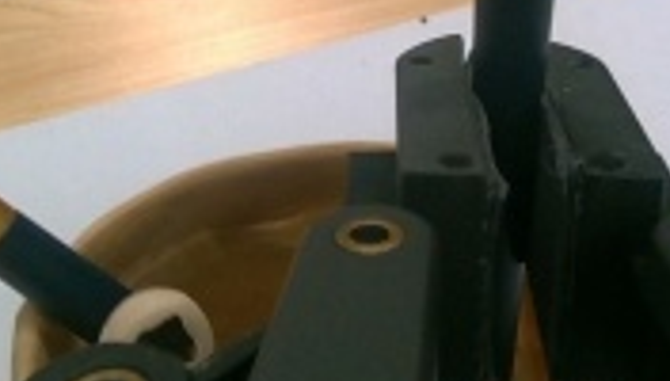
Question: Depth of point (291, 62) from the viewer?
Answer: Estimated at 262 millimeters.

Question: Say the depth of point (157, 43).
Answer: Looks like 301 millimeters.

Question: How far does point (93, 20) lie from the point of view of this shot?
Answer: It's roughly 310 millimeters from the lens.

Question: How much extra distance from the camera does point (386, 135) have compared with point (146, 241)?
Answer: It's 115 millimeters farther away.

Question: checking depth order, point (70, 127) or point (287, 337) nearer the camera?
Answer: Should be point (287, 337).

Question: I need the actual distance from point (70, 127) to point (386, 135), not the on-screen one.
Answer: Close to 90 millimeters.

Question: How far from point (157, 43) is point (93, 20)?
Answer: About 29 millimeters, straight-line.

